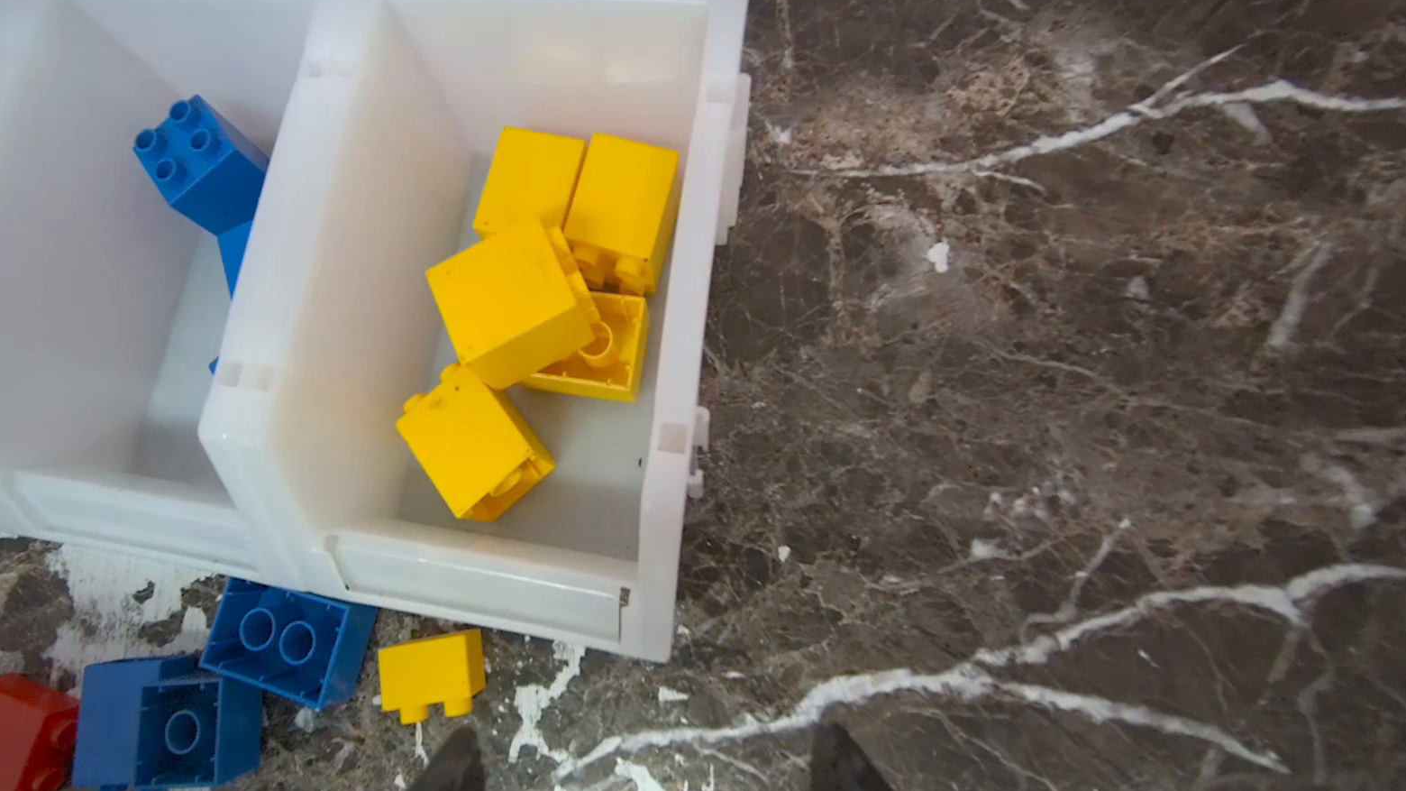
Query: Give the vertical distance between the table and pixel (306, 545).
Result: Approx. 5 cm
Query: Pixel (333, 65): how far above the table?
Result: Approx. 8 cm
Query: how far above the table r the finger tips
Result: Approx. 12 cm
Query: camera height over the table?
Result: Approx. 22 cm
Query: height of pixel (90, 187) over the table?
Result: Approx. 5 cm
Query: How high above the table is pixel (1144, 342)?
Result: Approx. 0 cm
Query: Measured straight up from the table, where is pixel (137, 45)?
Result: Approx. 6 cm
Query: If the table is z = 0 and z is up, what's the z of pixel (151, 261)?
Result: Approx. 2 cm
